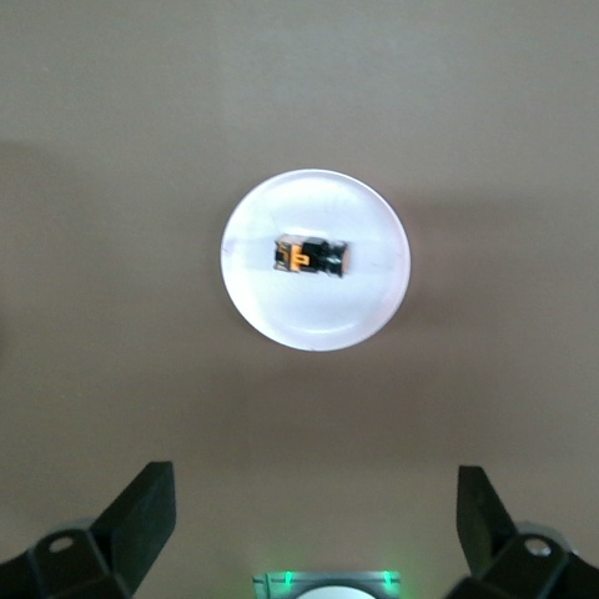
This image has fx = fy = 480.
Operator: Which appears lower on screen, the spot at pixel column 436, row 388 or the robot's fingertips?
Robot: the robot's fingertips
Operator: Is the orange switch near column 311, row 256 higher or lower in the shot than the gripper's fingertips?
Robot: higher
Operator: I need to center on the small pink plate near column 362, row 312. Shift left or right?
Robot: right
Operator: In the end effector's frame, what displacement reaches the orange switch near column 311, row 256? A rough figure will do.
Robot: 1 inch left; 3 inches up; 12 inches forward
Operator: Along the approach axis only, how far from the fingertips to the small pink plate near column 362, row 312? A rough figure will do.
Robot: 14 inches
